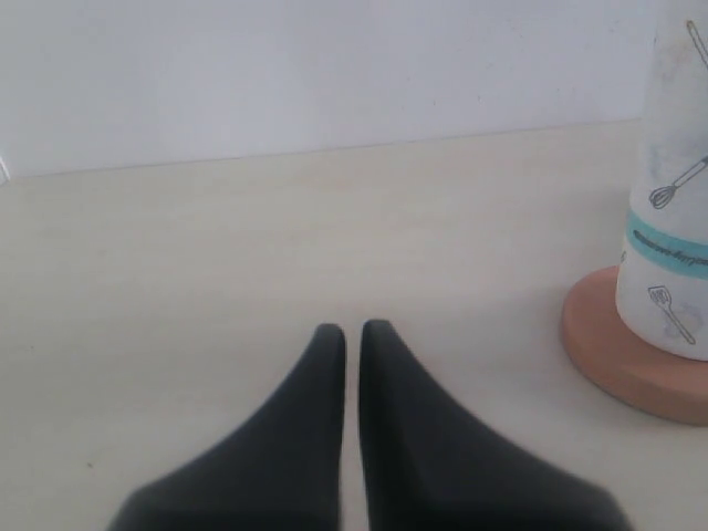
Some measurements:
<question>Could you estimate how far the surface at 322,401 is from the camera? I need it in millimetres.</question>
<answer>81 millimetres.</answer>
<question>Which one is more in the foreground, the surface at 40,475 or the surface at 373,388?</question>
<answer>The surface at 373,388.</answer>
<question>The surface at 703,444 or the surface at 459,464, farther from camera?</question>
<answer>The surface at 703,444.</answer>
<question>Please report the distance between the lens and the surface at 272,372. I need it in millimetres.</question>
<answer>362 millimetres.</answer>
<question>Straight-line distance, the surface at 703,444 to the surface at 272,372? I need it in millimetres.</question>
<answer>249 millimetres.</answer>
